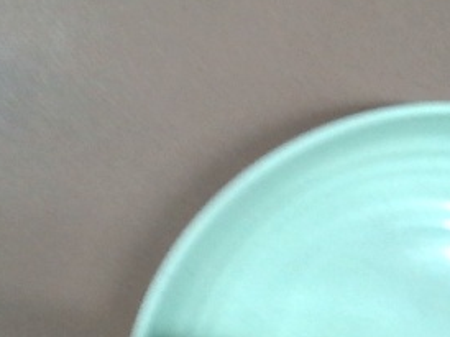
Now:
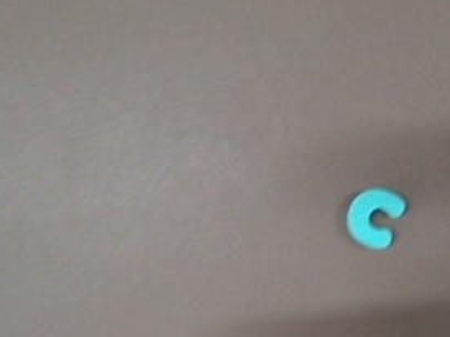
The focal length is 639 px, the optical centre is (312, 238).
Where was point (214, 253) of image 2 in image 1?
out of view
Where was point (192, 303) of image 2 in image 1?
out of view
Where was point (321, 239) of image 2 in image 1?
out of view
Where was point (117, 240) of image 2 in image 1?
out of view
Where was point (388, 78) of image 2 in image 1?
out of view
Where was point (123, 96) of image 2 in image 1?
out of view
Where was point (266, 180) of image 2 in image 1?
out of view
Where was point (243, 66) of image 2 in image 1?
out of view
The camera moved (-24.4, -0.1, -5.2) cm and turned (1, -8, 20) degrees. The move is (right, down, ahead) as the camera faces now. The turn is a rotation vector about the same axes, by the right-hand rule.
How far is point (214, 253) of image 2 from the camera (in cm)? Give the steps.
In image 1: out of view, so can't triangulate
Depth ≈ 27.5 cm
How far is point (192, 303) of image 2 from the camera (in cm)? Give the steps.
In image 1: out of view, so can't triangulate
Depth ≈ 27.7 cm
